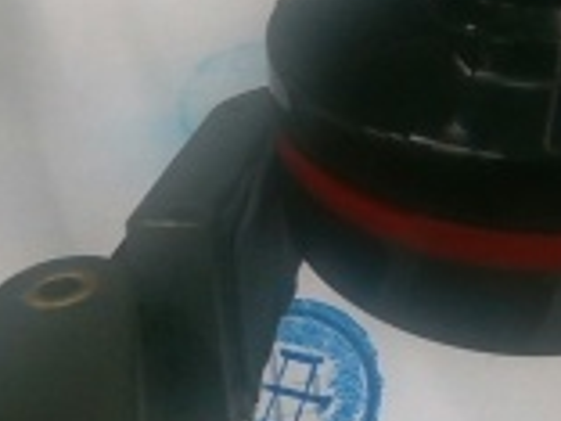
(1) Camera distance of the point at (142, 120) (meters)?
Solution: 0.223 m
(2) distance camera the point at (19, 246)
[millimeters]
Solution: 203 mm
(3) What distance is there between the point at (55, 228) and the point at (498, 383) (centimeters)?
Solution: 11.1 cm
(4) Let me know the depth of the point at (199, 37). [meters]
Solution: 0.241 m
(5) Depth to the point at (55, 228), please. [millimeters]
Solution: 204 mm
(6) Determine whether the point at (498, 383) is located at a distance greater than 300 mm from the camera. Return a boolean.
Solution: false
